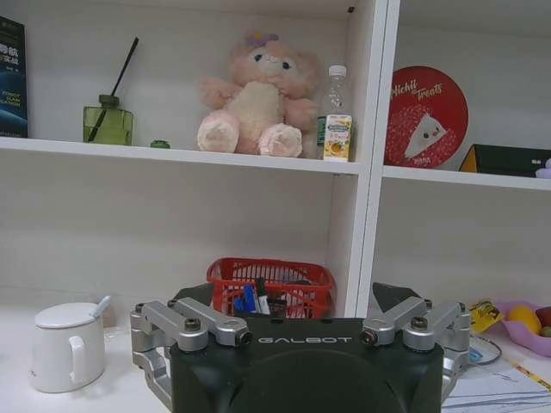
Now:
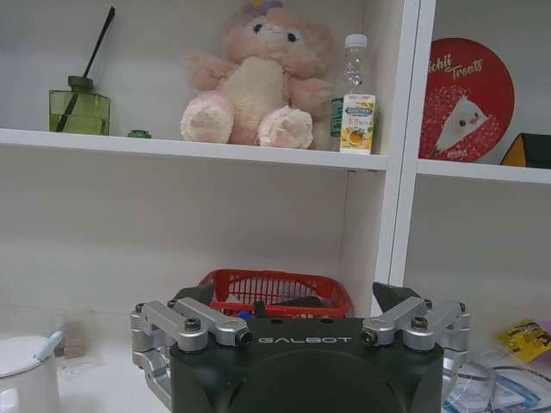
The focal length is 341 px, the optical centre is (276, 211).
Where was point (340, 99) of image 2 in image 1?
[324, 117]
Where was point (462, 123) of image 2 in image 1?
[426, 135]
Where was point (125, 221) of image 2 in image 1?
[144, 217]
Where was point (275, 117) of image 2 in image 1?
[273, 132]
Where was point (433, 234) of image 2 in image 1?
[406, 228]
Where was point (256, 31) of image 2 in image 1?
[256, 60]
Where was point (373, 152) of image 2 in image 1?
[349, 160]
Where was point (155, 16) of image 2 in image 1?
[172, 45]
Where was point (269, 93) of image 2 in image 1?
[267, 111]
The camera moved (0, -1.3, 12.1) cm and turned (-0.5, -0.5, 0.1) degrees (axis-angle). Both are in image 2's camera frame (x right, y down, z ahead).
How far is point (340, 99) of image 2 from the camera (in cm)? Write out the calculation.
Same point in image 1: (324, 117)
Lens distortion: small
With the camera's turn undone = (324, 117) rotated by (0.5, 0.5, -0.1) degrees = (327, 114)
Disparity in y = 114 − 99 = 15 px
Pixels from centre = 114 − 211 = -97 px
Depth = (focal length × move down − pixels from centre × move ahead) / disparity = (341 × (-1.3) − (-97) × 12.1) / 15 = (-443.3 − (-1173.7)) / 15 = 730.4 / 15 = 48.7 cm
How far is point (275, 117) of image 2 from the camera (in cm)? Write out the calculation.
Same point in image 1: (273, 132)
Lens distortion: small
With the camera's turn undone = (273, 132) rotated by (0.5, 0.5, -0.1) degrees = (276, 129)
Disparity in y = 129 − 117 = 12 px
Pixels from centre = 129 − 211 = -82 px
Depth = (focal length × move down − pixels from centre × move ahead) / disparity = (341 × (-1.3) − (-82) × 12.1) / 12 = (-443.3 − (-992.2)) / 12 = 548.9 / 12 = 45.7 cm
